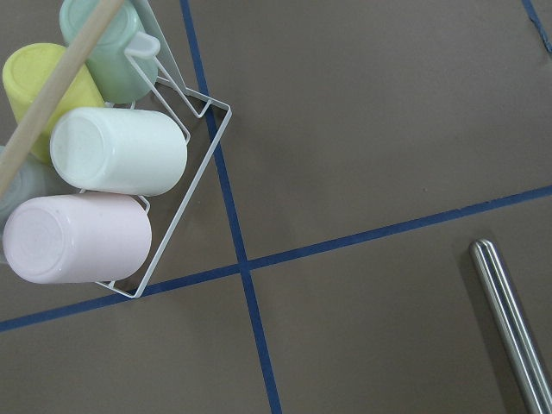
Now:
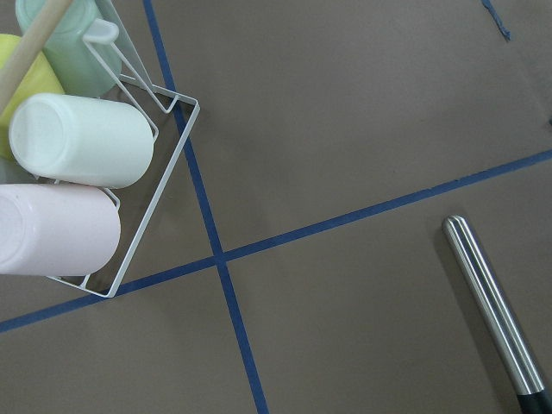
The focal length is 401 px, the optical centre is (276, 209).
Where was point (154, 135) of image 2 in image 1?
[186, 140]
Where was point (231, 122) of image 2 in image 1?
[262, 130]
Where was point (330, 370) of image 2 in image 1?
[346, 384]
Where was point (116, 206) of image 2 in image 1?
[146, 210]
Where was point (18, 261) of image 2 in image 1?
[56, 273]
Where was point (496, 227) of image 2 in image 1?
[524, 253]
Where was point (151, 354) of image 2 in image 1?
[173, 356]
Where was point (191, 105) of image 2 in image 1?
[224, 110]
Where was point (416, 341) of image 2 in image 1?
[433, 362]
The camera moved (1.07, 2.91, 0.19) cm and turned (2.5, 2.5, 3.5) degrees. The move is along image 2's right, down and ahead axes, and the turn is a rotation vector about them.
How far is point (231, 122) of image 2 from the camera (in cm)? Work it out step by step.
Same point in image 1: (262, 130)
Lens distortion: small
Without the rotation = (262, 130) rotated by (-2.5, -2.5, -3.5) degrees = (240, 149)
Disparity in y = 149 − 122 = 27 px
Pixels from centre = 149 − 209 = -60 px
Depth = (focal length × move down − pixels from centre × move ahead) / disparity = (401 × 2.91 − (-60) × 0.19) / 27 = (1166.91 − (-11.4)) / 27 = 1178.31 / 27 = 43.6 cm
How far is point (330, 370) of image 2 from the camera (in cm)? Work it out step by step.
Same point in image 1: (346, 384)
Lens distortion: small
Without the rotation = (346, 384) rotated by (-2.5, -2.5, -3.5) degrees = (341, 400)
Disparity in y = 400 − 370 = 30 px
Pixels from centre = 400 − 209 = 191 px
Depth = (focal length × move down − pixels from centre × move ahead) / disparity = (401 × 2.91 − 191 × 0.19) / 30 = (1166.91 − 36.29) / 30 = 1130.62 / 30 = 37.7 cm
